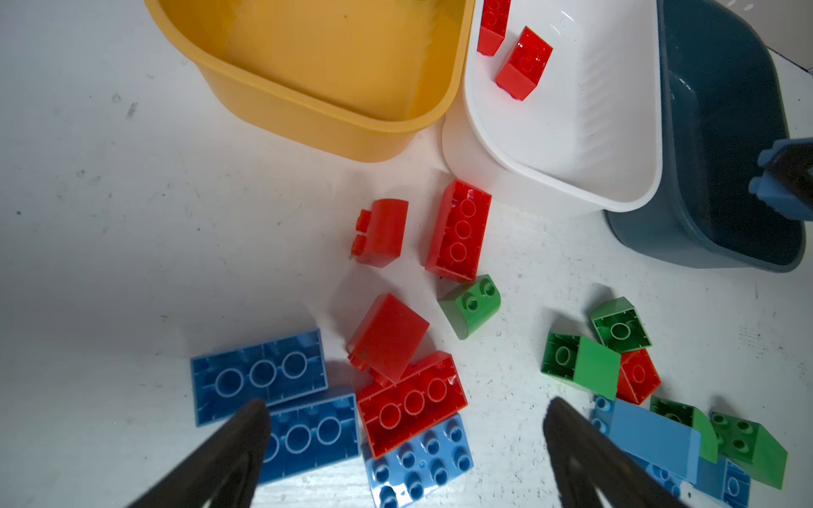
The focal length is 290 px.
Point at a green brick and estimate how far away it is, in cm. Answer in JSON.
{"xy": [577, 360], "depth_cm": 20.2}
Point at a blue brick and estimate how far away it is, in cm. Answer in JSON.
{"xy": [275, 371], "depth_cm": 15.5}
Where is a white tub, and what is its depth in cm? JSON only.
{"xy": [563, 150], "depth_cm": 27.0}
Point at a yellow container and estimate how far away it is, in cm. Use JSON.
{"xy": [340, 75], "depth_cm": 21.8}
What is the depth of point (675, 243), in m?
0.229
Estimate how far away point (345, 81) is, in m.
0.218
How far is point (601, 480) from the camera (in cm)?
6.8
